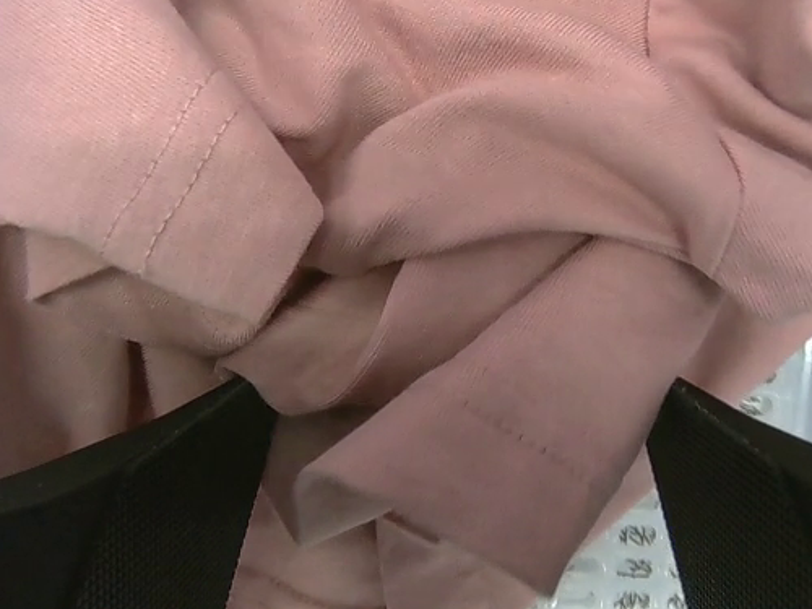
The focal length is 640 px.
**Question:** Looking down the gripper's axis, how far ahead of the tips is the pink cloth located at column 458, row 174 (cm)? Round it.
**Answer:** The axial distance from the jaws to the pink cloth located at column 458, row 174 is 1 cm.

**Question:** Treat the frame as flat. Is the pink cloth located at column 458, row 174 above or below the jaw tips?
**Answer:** The pink cloth located at column 458, row 174 appears above the jaw tips in the frame.

